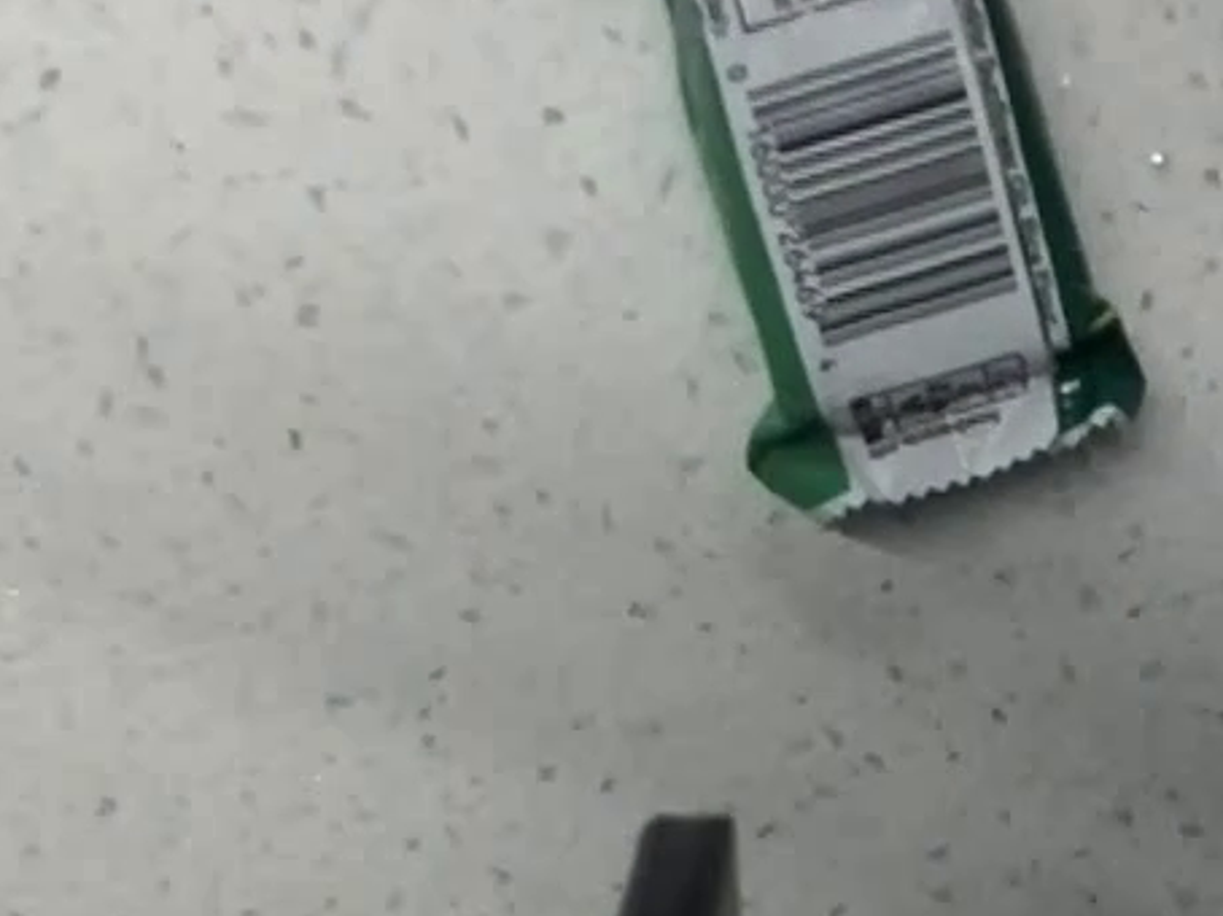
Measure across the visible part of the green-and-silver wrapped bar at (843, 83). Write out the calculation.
True span: about 3.9 cm
Edges: (689, 123), (1012, 41)
Span in pixels = sqrt((1012 - 689)^2 + (123 - 41)^2) = 333 px
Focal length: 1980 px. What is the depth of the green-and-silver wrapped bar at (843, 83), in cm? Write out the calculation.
Depth = focal length * true span / span in pixels = 1980 * 3.9 / 333 = 23.2 cm
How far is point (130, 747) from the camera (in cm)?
27.2
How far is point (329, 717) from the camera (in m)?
0.273
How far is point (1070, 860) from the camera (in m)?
0.288
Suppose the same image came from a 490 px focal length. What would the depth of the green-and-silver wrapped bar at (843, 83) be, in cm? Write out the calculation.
Depth = focal length * true span / span in pixels = 490 * 3.9 / 333 = 5.7 cm
